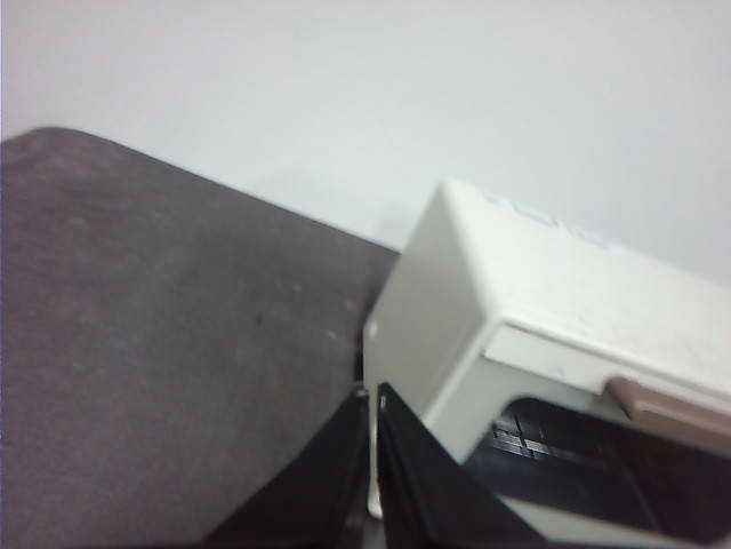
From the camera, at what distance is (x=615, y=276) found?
0.385 m

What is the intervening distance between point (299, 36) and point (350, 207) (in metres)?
0.233

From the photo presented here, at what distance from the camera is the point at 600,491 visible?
0.478 m

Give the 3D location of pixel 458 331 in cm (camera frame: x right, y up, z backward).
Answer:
(4.8, -3.2, -29.6)

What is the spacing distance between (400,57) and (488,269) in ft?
1.437

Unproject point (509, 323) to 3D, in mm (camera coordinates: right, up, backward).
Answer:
(70, -25, -268)

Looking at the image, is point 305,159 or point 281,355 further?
point 305,159

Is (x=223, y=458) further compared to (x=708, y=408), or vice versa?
(x=223, y=458)

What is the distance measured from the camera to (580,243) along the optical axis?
423mm

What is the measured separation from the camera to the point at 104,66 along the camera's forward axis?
648 millimetres

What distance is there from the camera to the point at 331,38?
63.7 centimetres

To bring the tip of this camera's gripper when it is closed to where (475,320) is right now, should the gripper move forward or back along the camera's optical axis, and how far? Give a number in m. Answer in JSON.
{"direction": "forward", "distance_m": 0.146}

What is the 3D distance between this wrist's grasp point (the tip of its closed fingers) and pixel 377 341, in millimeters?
325

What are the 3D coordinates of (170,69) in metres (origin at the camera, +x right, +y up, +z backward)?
(-0.254, 0.257, -0.651)

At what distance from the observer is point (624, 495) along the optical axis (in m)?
0.484

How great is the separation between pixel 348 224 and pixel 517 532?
70.9 cm

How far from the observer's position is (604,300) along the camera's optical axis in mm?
333

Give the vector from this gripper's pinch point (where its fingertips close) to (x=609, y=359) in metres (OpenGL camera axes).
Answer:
(0.127, -0.019, -0.149)

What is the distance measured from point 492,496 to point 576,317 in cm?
23.9

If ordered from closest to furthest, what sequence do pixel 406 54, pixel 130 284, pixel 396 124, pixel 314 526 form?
pixel 314 526 < pixel 130 284 < pixel 406 54 < pixel 396 124

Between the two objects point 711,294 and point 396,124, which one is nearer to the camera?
point 711,294

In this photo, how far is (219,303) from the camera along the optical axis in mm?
515

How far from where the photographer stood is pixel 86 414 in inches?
13.99

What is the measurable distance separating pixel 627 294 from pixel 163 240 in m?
0.456

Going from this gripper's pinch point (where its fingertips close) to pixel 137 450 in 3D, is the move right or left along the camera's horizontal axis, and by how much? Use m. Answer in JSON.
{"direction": "left", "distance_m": 0.158}

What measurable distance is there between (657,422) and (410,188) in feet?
1.697

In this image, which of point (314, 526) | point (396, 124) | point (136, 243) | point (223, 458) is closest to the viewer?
point (314, 526)
